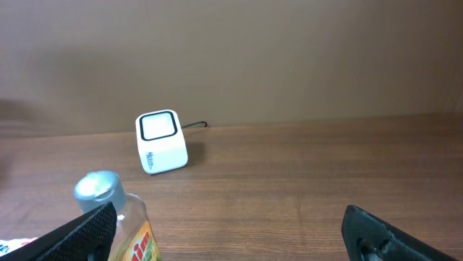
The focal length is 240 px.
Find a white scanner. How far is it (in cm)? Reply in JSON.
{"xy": [163, 152], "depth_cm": 44.9}
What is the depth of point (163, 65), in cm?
57.4
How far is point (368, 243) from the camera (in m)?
0.078
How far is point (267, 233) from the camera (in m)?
0.312
